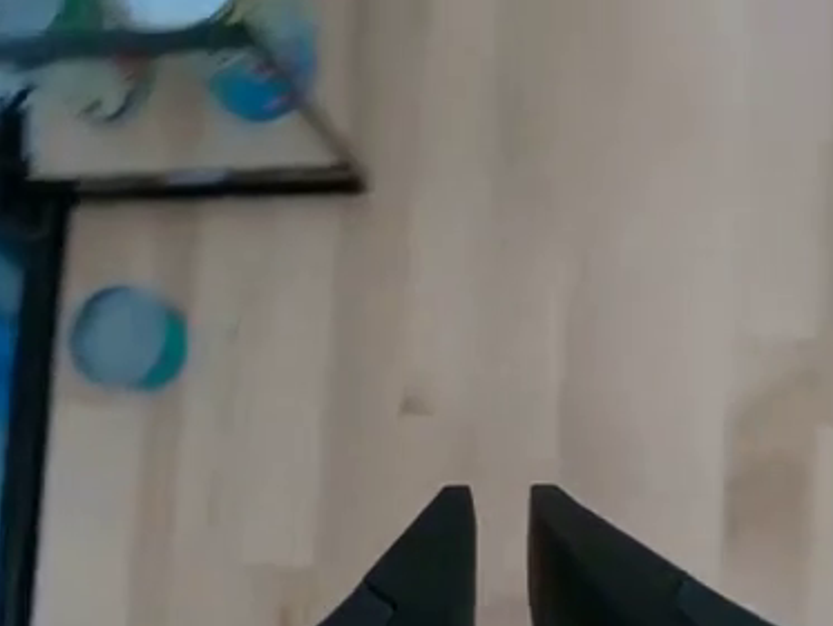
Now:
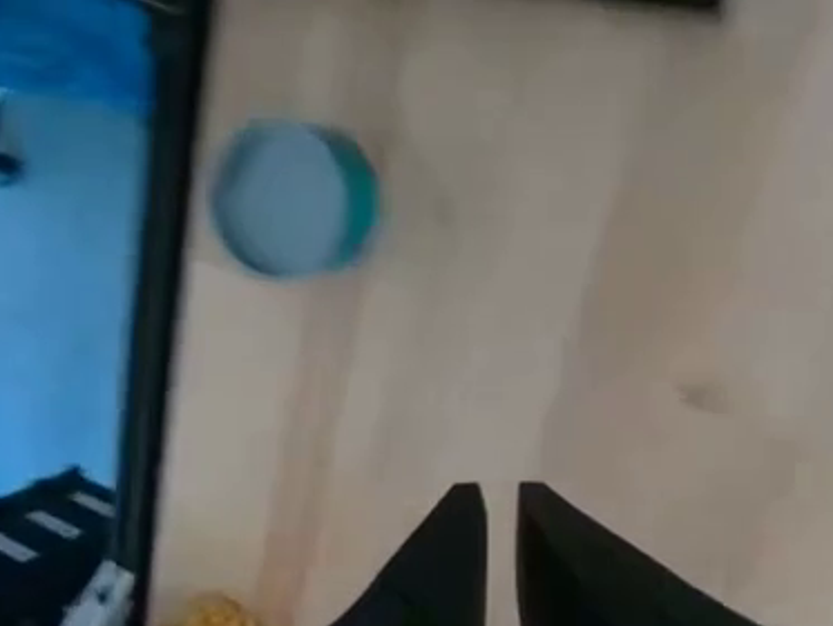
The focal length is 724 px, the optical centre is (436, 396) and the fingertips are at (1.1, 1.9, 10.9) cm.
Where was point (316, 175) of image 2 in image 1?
[142, 313]
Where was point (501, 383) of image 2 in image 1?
[285, 432]
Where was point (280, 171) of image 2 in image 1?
[118, 315]
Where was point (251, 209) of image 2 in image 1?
[98, 343]
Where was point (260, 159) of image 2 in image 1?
[104, 309]
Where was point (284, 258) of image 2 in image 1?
[123, 373]
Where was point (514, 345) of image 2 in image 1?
[290, 404]
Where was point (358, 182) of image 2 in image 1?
[171, 317]
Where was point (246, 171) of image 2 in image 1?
[95, 318]
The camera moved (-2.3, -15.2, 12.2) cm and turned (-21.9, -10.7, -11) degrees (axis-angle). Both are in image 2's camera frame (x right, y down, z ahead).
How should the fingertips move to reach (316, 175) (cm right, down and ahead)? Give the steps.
In image 1: (142, 313)
Lens distortion: small
Corrected for the turn = (142, 313) rotated by (21.9, 10.7, 11) degrees = (312, -30)
Parallax in y = -30 - 175 = -205 px
Pixels from centre = -30 - 396 = -426 px
Depth = (focal length × move down - pixels from centre × move ahead) / parallax = (724 × (-15.2) - (-426) × 12.2) / (-205) = (-11004.8 - (-5197.2)) / (-205) = -5807.6 / (-205) = 28.3 cm
Right of the camera = (x - centre x) × depth / focal length = (316 - 436) × 28.3 / 724 = -4.7 cm
Down from the camera = (y - centre y) × depth / focal length = (175 - 396) × 28.3 / 724 = -8.6 cm
Offset = (right, down, depth) - fingertips = (-4.7, -8.6, 28.3) - (1.1, 1.9, 10.9) = (-5.8, -10.5, 17.4) cm
Would closing now pinch that exact spot? no
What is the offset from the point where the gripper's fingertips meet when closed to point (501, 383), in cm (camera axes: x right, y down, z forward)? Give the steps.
In image 1: (285, 432)
Lens distortion: small
Corrected for the turn = (285, 432) rotated by (21.9, 10.7, 11) degrees = (442, 131)
Parallax in y = 131 - 383 = -252 px
Pixels from centre = 131 - 396 = -265 px
Depth = (focal length × move down - pixels from centre × move ahead) / parallax = (724 × (-15.2) - (-265) × 12.2) / (-252) = (-11004.8 - (-3233)) / (-252) = -7771.8 / (-252) = 30.8 cm
Right of the camera = (x - centre x) × depth / focal length = (501 - 436) × 30.8 / 724 = 2.8 cm
Down from the camera = (y - centre y) × depth / focal length = (383 - 396) × 30.8 / 724 = -0.6 cm
Offset = (right, down, depth) - fingertips = (2.8, -0.6, 30.8) - (1.1, 1.9, 10.9) = (1.7, -2.5, 19.9) cm
Would closing now pinch that exact spot? no
